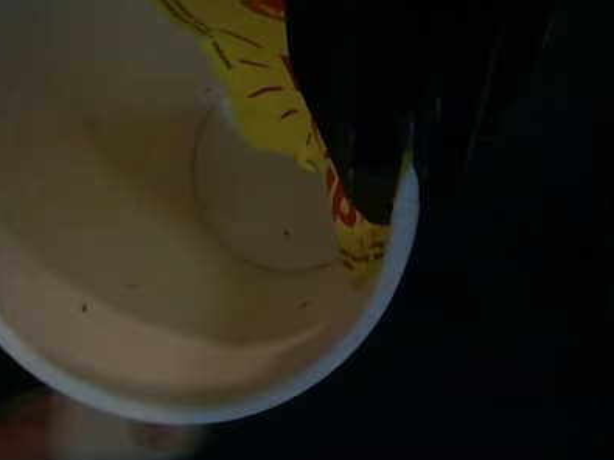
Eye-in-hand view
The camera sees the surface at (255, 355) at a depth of 13.6 cm.
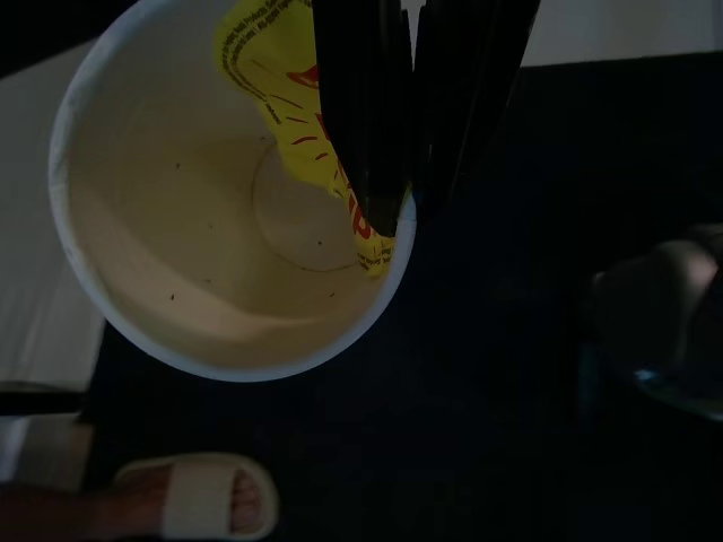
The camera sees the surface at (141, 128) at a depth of 11.8 cm.
